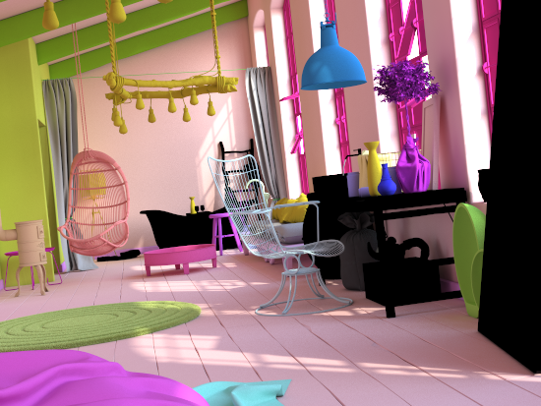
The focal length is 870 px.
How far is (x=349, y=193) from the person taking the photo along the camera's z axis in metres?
7.04

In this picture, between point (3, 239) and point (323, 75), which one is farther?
point (3, 239)

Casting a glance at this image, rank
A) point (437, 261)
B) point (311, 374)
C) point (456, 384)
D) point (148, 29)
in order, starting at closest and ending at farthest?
point (456, 384) → point (311, 374) → point (437, 261) → point (148, 29)

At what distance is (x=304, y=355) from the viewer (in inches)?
194

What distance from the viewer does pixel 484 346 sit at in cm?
461

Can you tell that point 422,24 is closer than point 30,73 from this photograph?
Yes

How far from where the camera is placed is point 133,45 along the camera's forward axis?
47.6ft

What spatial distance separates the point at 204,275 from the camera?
32.8 ft

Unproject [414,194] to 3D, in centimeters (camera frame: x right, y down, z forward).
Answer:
(98, -6, 587)

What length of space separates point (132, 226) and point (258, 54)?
3.56 metres

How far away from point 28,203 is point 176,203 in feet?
12.6

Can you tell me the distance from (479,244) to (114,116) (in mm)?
6616

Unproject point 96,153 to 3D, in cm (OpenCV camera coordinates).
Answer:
(-215, -61, 1092)

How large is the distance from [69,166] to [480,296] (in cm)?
873

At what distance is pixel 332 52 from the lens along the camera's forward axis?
6660 mm

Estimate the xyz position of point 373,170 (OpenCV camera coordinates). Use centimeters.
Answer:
(73, -23, 612)

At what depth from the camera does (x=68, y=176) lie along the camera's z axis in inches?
503

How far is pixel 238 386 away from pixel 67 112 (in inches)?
368

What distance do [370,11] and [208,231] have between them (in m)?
6.37

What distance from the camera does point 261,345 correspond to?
17.6 feet

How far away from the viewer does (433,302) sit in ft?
20.6

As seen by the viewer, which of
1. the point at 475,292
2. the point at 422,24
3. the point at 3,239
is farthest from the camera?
the point at 3,239

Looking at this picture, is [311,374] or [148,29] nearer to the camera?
[311,374]
